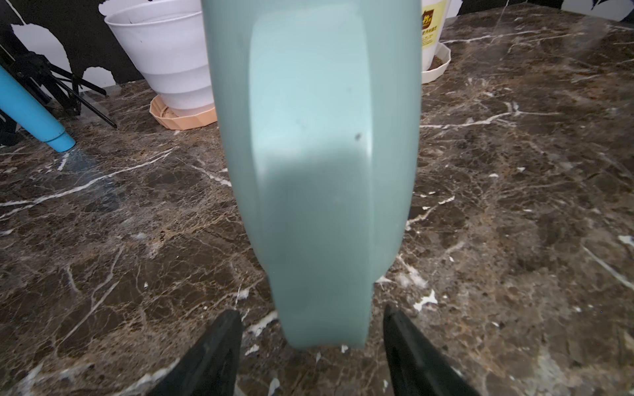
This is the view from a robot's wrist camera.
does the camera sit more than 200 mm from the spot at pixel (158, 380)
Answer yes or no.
no
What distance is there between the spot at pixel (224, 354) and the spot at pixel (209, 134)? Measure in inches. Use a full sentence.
A string stretched from the spot at pixel (224, 354) to the spot at pixel (209, 134) would measure 11.1 in.
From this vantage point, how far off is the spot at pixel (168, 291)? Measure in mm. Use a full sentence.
Looking through the camera, the spot at pixel (168, 291) is about 169 mm away.
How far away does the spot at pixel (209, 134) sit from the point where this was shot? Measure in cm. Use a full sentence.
The camera is separated from the spot at pixel (209, 134) by 30.6 cm.
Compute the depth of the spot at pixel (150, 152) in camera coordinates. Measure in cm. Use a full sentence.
Measured from the camera, the spot at pixel (150, 152) is 29.3 cm away.
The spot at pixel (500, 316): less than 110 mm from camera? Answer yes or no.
no
